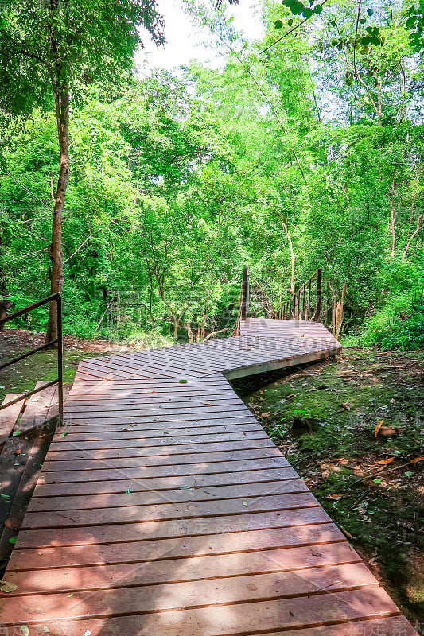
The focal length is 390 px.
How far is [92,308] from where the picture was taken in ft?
40.1

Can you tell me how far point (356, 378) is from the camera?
4.73 metres

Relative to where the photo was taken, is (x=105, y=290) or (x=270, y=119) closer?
(x=105, y=290)

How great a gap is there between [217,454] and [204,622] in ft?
4.11

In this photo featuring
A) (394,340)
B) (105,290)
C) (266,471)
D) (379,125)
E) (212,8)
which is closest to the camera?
(266,471)

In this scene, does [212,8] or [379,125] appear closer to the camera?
[379,125]

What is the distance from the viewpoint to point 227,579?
4.88 ft

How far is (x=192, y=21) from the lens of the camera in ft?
54.5

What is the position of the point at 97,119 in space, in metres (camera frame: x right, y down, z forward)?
(-3.08, -5.34, 10.45)

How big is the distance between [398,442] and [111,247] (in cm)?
1070

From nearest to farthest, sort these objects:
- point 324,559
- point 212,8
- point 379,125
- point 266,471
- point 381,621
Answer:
point 381,621 → point 324,559 → point 266,471 → point 379,125 → point 212,8

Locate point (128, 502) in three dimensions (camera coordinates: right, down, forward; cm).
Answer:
(-43, 95, 199)

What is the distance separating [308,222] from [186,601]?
11.0 m

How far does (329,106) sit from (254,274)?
779 cm

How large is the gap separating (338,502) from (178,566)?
4.82 feet

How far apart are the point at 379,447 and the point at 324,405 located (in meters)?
1.04

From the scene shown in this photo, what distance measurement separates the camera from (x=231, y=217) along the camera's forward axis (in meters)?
13.0

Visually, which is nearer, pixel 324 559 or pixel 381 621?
pixel 381 621

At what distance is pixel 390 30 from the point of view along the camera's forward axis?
1050cm

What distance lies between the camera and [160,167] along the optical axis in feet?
48.0

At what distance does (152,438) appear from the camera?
110 inches

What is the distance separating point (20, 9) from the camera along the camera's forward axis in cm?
514

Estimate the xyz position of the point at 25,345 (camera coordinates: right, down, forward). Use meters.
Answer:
(-3.50, 0.52, 7.30)
